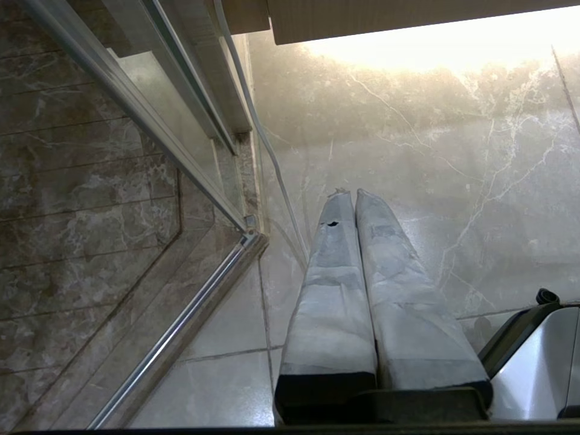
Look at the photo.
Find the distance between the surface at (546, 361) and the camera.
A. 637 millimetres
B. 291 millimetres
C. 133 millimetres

B. 291 millimetres

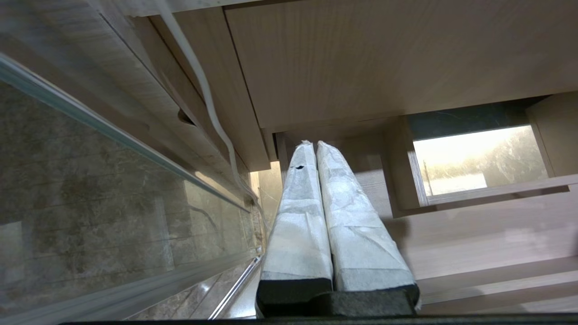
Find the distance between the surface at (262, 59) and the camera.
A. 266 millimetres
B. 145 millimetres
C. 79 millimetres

A. 266 millimetres

